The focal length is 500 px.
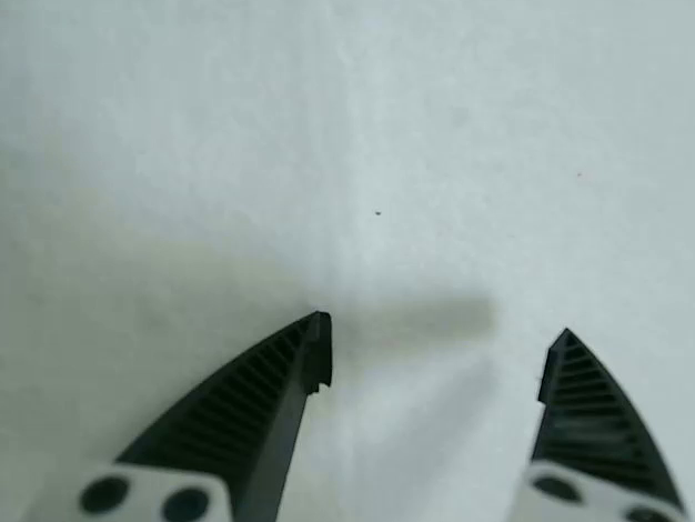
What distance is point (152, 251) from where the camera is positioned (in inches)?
4.64

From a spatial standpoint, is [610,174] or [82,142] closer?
[82,142]

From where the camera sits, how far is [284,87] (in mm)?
120

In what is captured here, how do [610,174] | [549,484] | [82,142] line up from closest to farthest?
1. [549,484]
2. [82,142]
3. [610,174]

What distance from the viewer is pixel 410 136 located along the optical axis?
4.96 inches

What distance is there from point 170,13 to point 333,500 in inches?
4.88

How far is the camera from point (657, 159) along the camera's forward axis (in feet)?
0.460

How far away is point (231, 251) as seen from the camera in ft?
0.397

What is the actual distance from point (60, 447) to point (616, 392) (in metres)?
0.121

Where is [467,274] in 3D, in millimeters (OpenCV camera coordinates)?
(32, 4, 132)

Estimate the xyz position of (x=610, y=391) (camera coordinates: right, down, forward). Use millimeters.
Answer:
(51, 26, 97)

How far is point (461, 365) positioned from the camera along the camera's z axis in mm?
134

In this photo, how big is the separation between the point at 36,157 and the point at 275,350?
0.067 meters

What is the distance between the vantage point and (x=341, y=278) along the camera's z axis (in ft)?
0.415

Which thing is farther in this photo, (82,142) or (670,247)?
(670,247)

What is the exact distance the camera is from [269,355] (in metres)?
0.111

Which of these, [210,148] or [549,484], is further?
[210,148]

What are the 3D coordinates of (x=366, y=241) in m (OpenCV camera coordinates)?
(0.005, -0.005, 0.127)

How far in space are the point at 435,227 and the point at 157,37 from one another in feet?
0.260

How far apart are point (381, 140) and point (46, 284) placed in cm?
8.5

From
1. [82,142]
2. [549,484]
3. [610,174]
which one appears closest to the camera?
[549,484]

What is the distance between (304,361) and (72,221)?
6.1cm

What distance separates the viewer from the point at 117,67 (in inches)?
4.45
